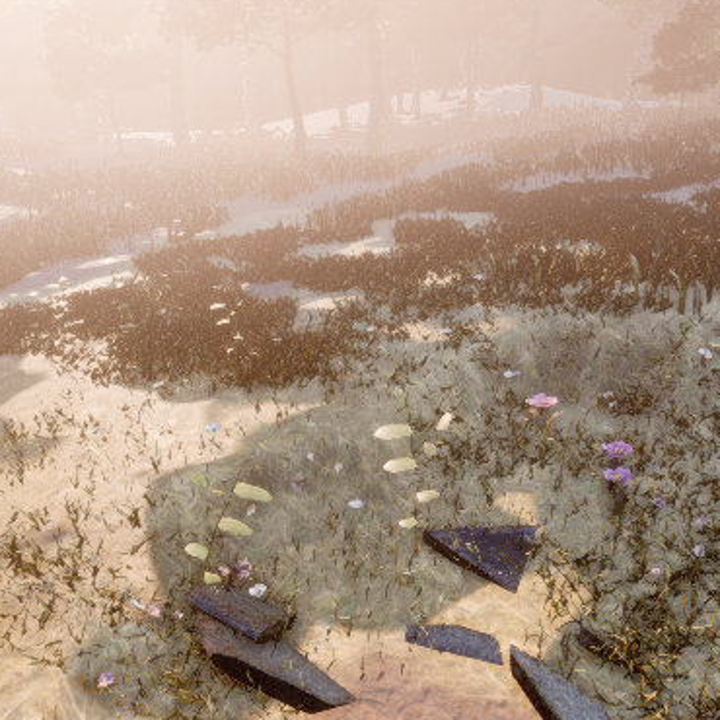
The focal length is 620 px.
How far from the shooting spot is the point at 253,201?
39.3 meters

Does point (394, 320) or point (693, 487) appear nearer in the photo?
point (693, 487)

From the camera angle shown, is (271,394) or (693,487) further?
(271,394)

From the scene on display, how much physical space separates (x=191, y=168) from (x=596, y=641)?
4578cm

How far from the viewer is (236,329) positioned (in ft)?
46.8

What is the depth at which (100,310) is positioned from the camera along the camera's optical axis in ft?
56.6

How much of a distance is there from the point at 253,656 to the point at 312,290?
12.7 m

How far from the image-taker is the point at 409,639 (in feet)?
22.1

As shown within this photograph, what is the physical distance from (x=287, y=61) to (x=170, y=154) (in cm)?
1374

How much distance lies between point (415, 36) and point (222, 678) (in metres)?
80.6

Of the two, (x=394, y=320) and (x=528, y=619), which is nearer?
(x=528, y=619)

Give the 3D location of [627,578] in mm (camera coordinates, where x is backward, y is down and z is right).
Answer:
(-7371, 2573, 3076)

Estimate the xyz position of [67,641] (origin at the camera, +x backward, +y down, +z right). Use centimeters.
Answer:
(-630, 310, -323)

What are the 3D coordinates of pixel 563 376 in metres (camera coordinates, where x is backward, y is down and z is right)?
(-12.72, 0.39, 3.92)

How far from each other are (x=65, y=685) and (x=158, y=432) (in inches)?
183

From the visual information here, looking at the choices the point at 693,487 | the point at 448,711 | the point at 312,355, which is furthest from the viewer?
the point at 312,355

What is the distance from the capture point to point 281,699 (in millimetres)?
5870

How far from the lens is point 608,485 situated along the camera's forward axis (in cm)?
914

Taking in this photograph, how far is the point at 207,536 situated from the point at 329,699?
10.1 ft

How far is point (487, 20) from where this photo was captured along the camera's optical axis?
72279mm

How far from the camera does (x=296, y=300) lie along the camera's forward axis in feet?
52.3

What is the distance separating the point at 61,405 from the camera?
1187 cm

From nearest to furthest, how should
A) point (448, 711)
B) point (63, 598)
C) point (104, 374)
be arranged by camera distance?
point (448, 711) → point (63, 598) → point (104, 374)
